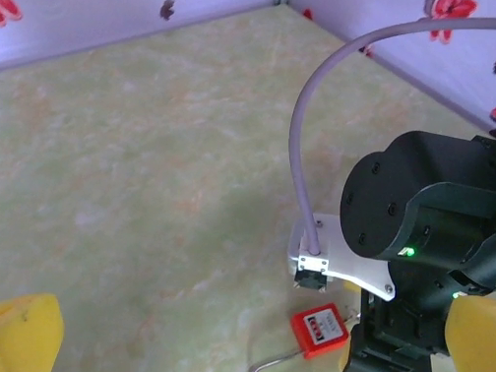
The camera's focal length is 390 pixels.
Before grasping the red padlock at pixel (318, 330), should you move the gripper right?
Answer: yes
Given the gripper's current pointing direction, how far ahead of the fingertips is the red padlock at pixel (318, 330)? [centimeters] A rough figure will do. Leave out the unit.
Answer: 18
